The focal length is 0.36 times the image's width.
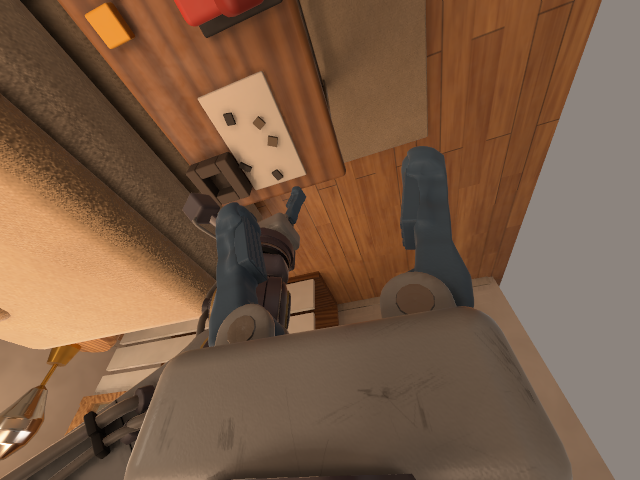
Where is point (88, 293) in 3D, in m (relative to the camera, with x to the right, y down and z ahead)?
(-0.964, 0.223, 1.041)

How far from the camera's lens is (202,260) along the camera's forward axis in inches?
47.98

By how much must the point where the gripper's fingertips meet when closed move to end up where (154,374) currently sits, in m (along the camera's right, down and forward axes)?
(-0.099, 0.102, 0.027)

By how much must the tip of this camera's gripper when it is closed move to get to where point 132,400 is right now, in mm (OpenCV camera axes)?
(-100, 106, 10)

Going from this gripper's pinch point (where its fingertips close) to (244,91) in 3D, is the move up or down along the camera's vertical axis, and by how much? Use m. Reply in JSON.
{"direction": "up", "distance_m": 0.298}

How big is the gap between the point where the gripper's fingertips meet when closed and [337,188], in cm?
159.4

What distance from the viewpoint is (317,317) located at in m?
2.72

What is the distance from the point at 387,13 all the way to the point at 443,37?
284mm

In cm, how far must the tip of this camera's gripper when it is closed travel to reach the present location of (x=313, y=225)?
180.3

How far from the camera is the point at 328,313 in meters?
2.70

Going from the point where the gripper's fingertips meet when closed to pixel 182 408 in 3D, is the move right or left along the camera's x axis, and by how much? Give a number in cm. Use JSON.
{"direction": "left", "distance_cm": 2.8}

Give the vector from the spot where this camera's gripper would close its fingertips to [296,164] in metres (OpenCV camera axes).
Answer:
(-0.065, -0.180, 0.548)

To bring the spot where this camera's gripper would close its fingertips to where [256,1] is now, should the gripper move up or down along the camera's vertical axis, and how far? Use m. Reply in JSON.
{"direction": "up", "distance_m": 0.129}

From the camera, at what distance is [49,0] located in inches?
29.58

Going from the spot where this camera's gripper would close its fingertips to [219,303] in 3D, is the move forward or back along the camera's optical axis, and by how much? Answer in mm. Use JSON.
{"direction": "back", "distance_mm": 34}

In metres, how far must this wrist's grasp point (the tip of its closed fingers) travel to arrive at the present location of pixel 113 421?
0.16

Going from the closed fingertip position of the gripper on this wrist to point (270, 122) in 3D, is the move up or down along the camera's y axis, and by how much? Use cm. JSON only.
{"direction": "up", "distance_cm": 25.4}

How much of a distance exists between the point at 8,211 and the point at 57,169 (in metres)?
0.19

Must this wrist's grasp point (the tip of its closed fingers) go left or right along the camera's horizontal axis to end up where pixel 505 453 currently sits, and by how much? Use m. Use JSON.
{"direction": "right", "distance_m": 0.022}

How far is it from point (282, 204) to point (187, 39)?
129.2 cm
